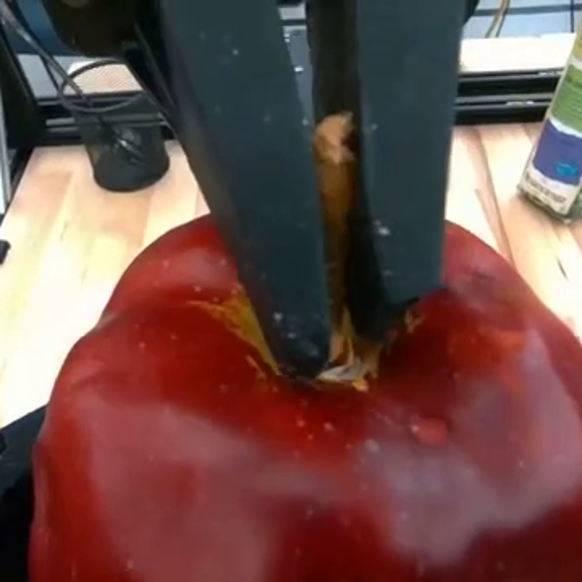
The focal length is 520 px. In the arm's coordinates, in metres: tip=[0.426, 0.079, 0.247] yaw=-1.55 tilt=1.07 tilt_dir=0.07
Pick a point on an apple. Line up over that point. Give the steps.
Apple: at (330, 437)
Where the gripper would land: (309, 383)
Gap right in the image ≈ 0.001 m
Gap up in the image ≈ -0.033 m
Image right, in the arm's axes = (cos(yaw), sin(yaw)) = (cos(-1.55), sin(-1.55)) = (0.021, -1.000)
Image up, in the arm's axes = (-sin(yaw), cos(yaw)) = (1.000, 0.021)
Move = gap right × image right + gap up × image up = 0.001 × (0.021, -1.000) + (-0.033) × (1.000, 0.021) = (-0.033, -0.002) m
Goal = tip + move = (0.426, 0.079) + (-0.033, -0.002) = (0.393, 0.077) m
Length of the move = √((-0.033)² + (-0.002)²) = 0.033 m
Lined up before moving (within 0.02 m)? 0.033 ≥ 0.02, so no
